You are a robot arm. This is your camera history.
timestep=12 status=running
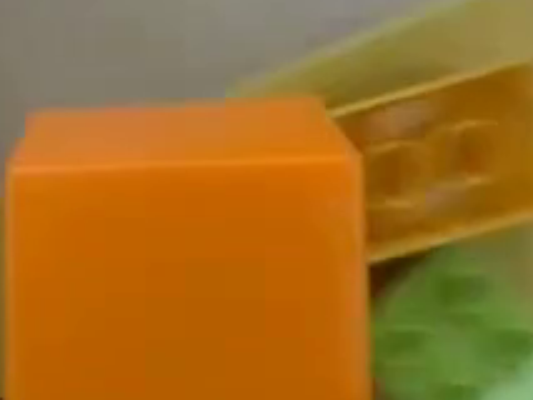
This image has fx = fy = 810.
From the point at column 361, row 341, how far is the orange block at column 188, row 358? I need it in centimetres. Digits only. 1.5
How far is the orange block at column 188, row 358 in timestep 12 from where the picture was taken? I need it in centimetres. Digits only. 6.9
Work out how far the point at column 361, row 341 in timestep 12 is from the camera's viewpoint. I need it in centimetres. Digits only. 7.2
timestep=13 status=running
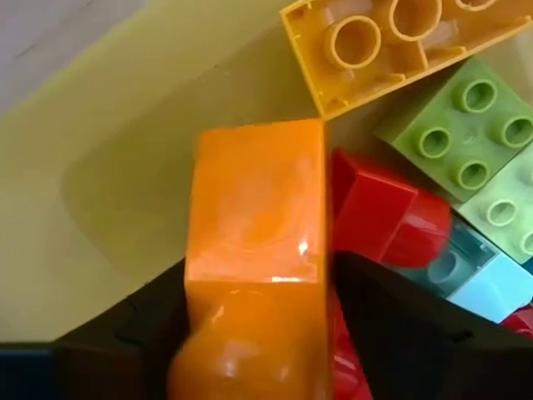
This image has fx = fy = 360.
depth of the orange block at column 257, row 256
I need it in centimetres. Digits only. 7.5
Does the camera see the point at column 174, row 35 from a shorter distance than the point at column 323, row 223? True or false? false
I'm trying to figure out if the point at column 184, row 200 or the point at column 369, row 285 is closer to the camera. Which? point at column 369, row 285
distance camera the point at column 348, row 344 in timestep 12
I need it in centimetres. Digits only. 7.2
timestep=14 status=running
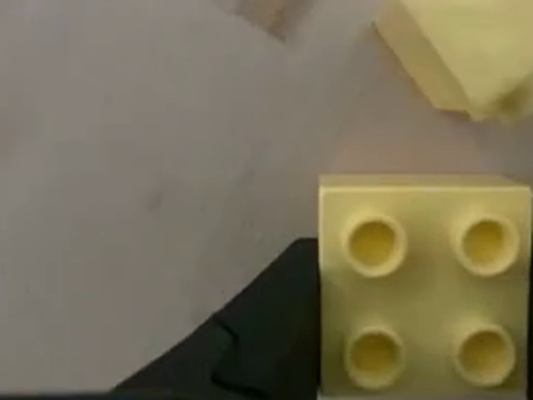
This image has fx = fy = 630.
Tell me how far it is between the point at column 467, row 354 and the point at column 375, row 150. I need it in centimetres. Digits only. 3.6
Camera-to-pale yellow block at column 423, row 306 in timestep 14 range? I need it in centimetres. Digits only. 8.6
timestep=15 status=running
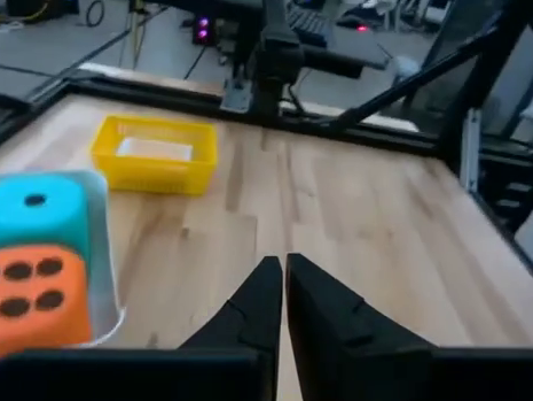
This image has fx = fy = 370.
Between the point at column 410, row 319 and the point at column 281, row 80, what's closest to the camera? point at column 410, row 319
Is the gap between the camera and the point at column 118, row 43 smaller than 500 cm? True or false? true
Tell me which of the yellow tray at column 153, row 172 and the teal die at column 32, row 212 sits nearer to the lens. teal die
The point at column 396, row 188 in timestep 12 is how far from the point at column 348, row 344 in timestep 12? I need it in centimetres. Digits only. 11.3
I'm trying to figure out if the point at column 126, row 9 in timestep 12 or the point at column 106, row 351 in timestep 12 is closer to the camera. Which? point at column 106, row 351 in timestep 12
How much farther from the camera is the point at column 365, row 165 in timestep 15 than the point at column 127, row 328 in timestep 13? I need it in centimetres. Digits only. 59.8
